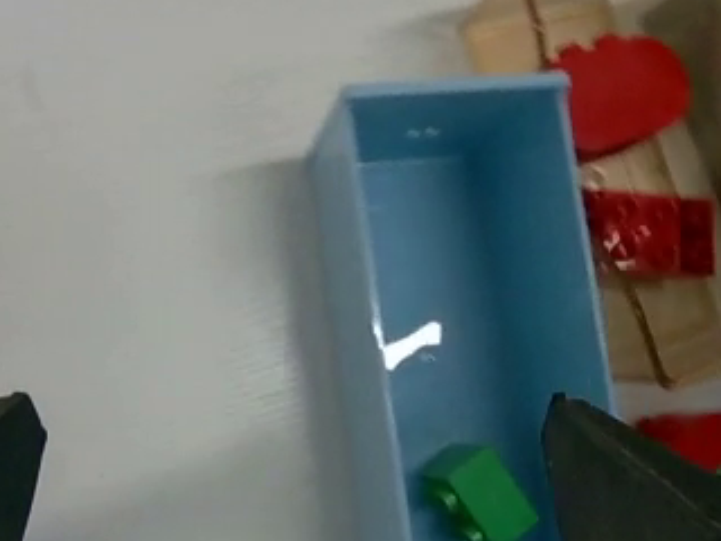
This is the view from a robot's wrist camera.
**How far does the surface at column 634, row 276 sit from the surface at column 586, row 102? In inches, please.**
2.8 in

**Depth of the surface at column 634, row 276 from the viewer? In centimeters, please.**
35.3 cm

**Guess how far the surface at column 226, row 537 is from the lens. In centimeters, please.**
31.0 cm

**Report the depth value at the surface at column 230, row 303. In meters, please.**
0.324 m

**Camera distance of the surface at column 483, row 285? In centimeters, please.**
34.4 cm

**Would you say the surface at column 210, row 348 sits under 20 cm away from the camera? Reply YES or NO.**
NO

